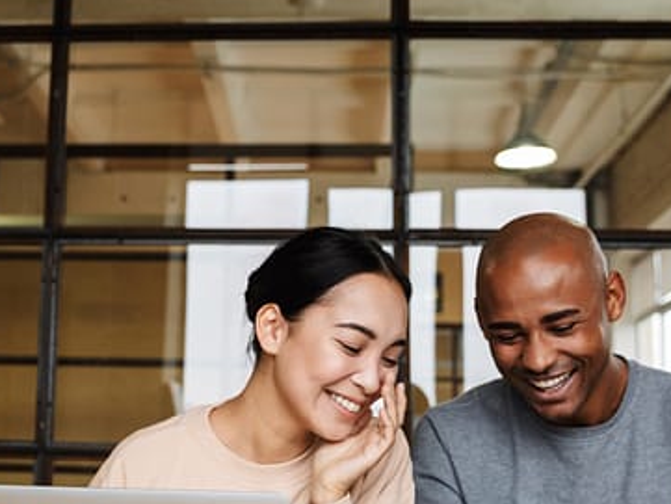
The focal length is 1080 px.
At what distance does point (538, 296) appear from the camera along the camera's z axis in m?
1.68

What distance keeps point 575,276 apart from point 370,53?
1212mm

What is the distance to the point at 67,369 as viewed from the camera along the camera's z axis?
2667 mm

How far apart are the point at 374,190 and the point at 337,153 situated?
185 mm

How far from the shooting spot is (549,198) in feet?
8.90

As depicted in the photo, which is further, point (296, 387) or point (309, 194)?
point (309, 194)

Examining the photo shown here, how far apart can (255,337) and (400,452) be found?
0.29m

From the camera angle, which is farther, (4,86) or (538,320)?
(4,86)

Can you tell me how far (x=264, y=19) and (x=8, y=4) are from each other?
668 mm

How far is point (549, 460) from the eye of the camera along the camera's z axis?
5.75ft

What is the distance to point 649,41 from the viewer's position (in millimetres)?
2745

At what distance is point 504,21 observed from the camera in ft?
8.96

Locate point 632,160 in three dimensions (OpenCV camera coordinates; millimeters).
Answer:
(731, -222, 2761)

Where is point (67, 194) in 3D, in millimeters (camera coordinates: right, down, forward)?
(-677, -146, 2696)

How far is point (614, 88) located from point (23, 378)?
67.2 inches

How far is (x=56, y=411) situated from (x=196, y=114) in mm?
939

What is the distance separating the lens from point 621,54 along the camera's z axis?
280cm

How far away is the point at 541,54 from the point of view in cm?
280

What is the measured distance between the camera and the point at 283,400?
1.66m

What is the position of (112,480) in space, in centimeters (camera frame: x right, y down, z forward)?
(-34, 35, 162)

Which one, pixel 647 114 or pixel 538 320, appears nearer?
pixel 538 320
